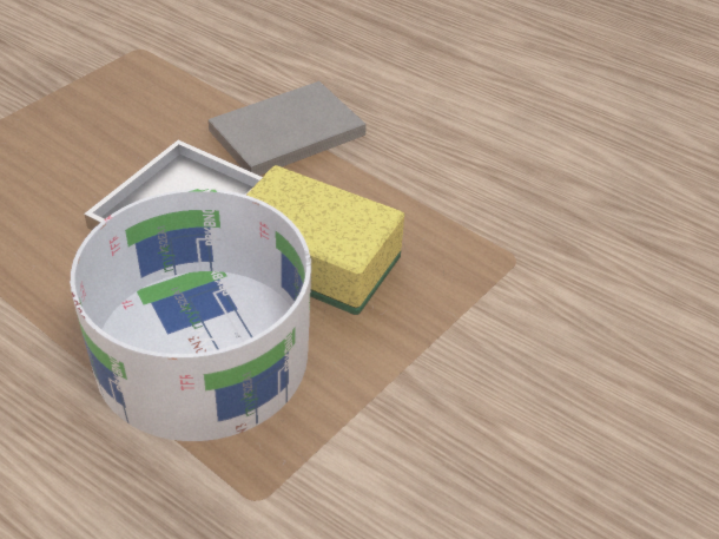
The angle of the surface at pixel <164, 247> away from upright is 1°.
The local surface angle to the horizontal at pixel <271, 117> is 0°.
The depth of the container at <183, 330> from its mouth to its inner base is 2.5 inches.
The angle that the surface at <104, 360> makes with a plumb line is 1°.
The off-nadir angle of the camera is 45°.
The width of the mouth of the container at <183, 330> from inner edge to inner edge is 4.7 inches.
